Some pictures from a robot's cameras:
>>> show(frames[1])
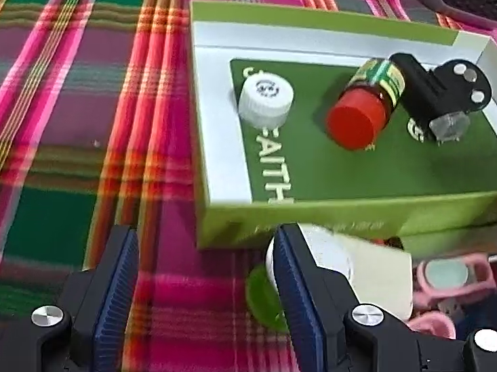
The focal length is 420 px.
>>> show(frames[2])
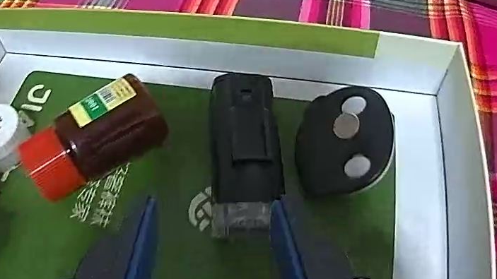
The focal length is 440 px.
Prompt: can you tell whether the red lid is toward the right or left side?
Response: Left

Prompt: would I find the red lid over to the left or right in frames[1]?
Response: Right

